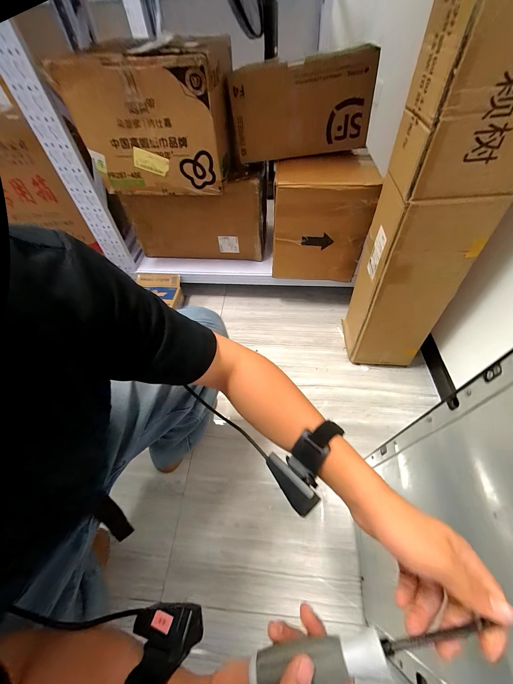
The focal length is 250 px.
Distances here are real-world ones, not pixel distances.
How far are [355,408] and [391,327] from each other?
0.28 metres

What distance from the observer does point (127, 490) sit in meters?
0.69

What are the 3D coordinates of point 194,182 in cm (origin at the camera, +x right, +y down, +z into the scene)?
(-18.7, -48.4, 76.1)

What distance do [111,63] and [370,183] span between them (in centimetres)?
69.0

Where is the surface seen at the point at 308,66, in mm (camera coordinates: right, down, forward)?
(134, -716, 651)

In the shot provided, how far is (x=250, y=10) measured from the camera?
1.22 metres

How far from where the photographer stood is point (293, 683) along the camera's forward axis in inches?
7.44

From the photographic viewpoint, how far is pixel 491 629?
0.641 ft

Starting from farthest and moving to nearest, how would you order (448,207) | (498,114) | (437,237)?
1. (437,237)
2. (448,207)
3. (498,114)

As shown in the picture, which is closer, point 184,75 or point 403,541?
point 403,541

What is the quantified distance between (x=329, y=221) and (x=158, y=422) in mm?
729

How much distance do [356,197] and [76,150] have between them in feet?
2.69

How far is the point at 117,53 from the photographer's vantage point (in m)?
0.57

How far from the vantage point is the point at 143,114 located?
646 mm

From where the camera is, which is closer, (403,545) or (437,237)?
(403,545)

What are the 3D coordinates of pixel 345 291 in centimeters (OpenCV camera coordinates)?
(39.2, -22.5, 110.8)

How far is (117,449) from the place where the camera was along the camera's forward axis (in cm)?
42.9

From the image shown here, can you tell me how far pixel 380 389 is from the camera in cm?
84.3

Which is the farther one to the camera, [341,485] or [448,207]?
[448,207]

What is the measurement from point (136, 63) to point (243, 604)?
125.7cm

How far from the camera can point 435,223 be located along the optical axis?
515mm

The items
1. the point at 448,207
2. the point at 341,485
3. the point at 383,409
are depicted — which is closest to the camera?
the point at 341,485

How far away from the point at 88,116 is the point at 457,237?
95.7 cm
